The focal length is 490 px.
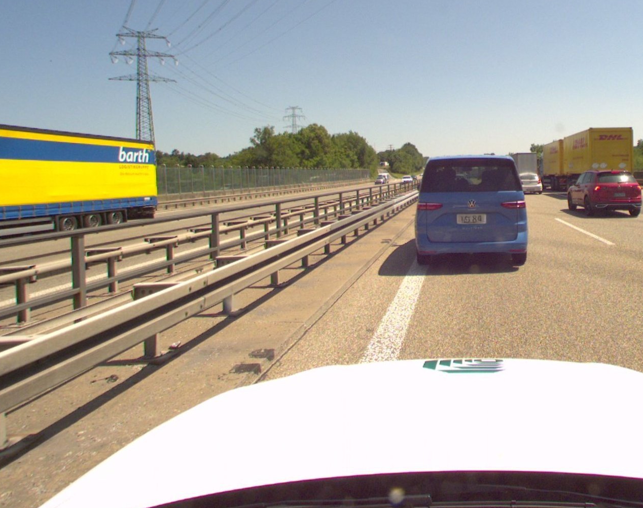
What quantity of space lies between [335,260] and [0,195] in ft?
49.8

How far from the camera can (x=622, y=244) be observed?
9.19 metres

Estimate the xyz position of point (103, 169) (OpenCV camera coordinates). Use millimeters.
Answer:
(-8882, -3753, 24173)

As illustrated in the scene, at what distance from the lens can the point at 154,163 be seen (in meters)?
27.5

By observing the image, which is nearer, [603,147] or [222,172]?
[603,147]

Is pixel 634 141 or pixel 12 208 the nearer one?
pixel 12 208

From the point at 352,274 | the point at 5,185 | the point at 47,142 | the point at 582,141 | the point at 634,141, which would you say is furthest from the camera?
the point at 582,141

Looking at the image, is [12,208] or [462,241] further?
[12,208]

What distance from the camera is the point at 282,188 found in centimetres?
6990

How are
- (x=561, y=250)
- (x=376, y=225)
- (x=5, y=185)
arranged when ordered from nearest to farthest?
1. (x=561, y=250)
2. (x=376, y=225)
3. (x=5, y=185)

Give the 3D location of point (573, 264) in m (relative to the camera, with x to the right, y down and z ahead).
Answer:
(4.11, 0.26, 7.45)

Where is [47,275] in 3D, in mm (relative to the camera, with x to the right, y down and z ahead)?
(-2861, 158, 6601)

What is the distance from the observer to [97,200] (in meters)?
23.8

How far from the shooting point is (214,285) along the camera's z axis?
4970 mm

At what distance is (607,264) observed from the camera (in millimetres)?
7317

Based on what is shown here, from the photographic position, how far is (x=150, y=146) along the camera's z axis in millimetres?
27108

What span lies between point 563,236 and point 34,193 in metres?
18.7

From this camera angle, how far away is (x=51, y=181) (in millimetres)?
21641

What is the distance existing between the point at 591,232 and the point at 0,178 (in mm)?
19094

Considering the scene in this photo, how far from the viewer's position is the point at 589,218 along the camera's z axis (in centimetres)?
1440

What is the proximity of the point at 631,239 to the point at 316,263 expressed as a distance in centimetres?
696

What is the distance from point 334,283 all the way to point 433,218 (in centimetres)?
189

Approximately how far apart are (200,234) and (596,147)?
23.6 m
